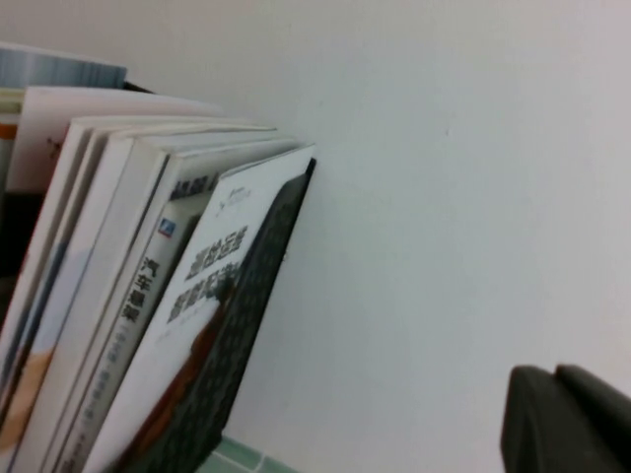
point [76, 366] depth estimate = 282 mm.
point [65, 209] z-depth = 251 mm.
point [427, 368] distance from lens = 446 mm.
point [294, 210] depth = 440 mm.
farther target (point [128, 241], point [611, 171]) = Point [611, 171].
depth to point [489, 61] = 396 mm.
